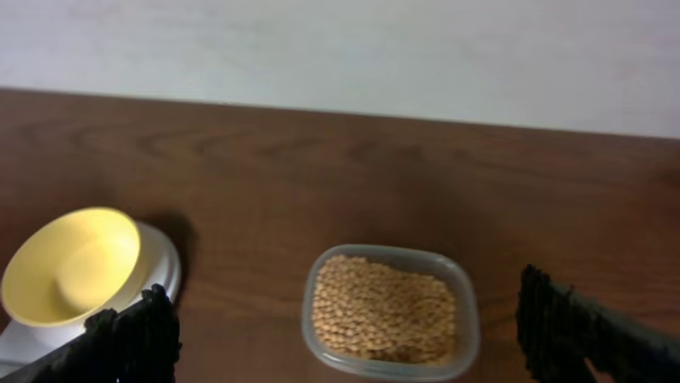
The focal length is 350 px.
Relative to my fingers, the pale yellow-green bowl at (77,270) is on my left.
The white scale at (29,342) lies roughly 40.8 cm from the fingertips.
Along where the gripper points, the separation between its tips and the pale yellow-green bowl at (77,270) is 22.2 cm.
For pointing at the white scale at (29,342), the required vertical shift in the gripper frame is down.
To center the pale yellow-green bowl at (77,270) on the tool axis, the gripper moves 27.9 cm to the left and 15.9 cm down.
